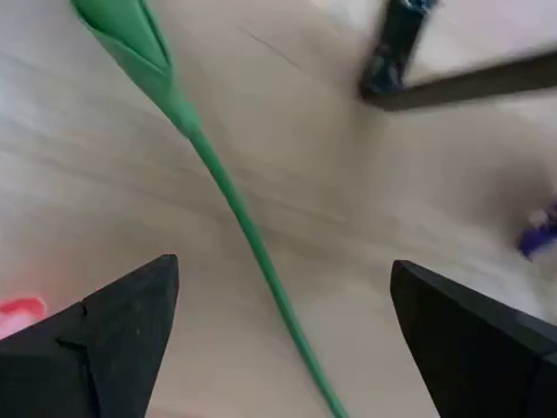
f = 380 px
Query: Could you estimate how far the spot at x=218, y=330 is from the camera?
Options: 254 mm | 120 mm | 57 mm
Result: 120 mm
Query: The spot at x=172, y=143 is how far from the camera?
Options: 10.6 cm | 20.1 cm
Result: 10.6 cm
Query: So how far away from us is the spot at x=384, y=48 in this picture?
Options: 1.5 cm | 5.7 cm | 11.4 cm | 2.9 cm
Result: 11.4 cm
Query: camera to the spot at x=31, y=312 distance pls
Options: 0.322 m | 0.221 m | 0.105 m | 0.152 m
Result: 0.105 m
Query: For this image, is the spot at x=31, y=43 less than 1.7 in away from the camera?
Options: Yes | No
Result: No
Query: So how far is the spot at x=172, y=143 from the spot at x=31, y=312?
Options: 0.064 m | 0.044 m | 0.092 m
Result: 0.064 m
